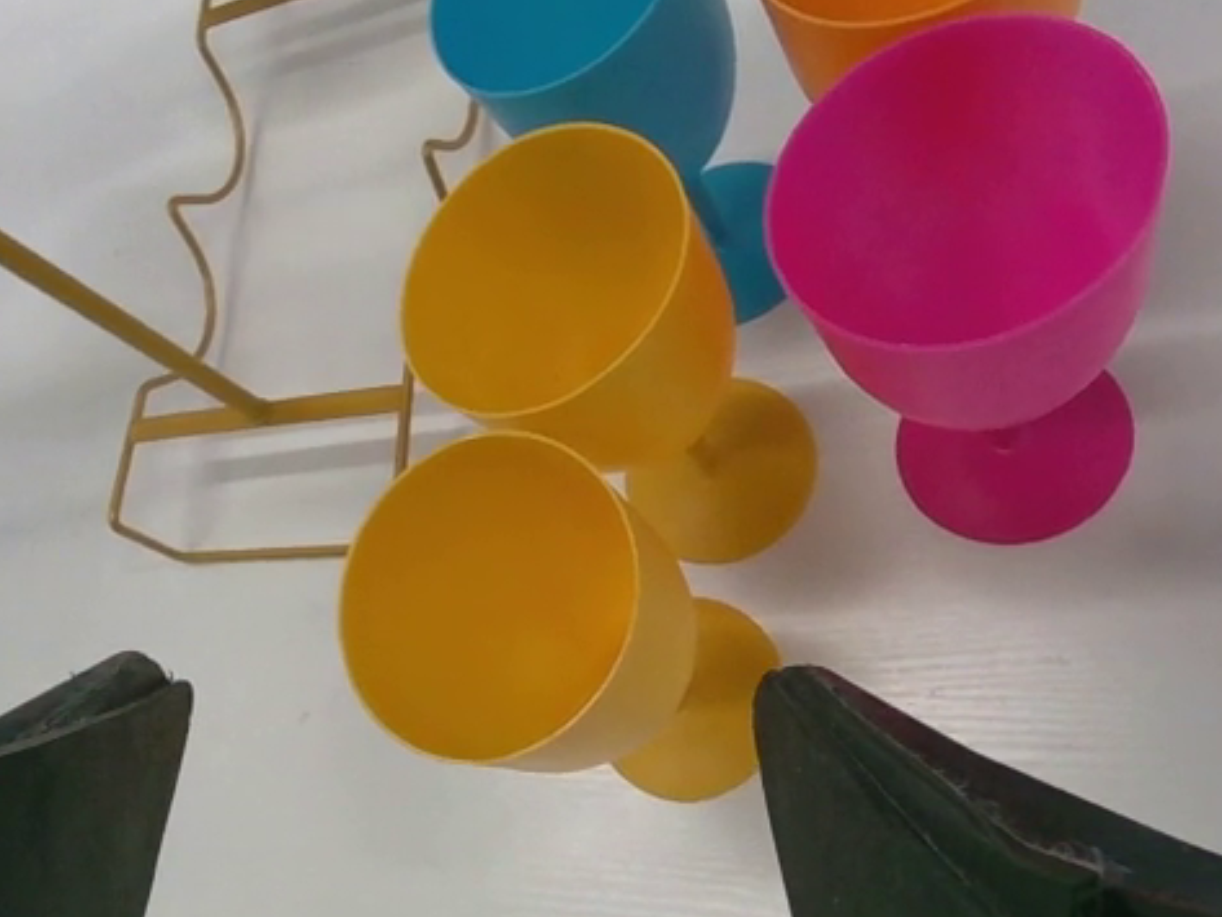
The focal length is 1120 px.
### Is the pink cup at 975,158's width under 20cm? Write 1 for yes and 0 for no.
1

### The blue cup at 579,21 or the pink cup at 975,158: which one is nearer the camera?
the pink cup

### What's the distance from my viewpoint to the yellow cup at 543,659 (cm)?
roughly 34.1cm

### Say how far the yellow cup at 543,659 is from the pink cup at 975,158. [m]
roughly 0.181m

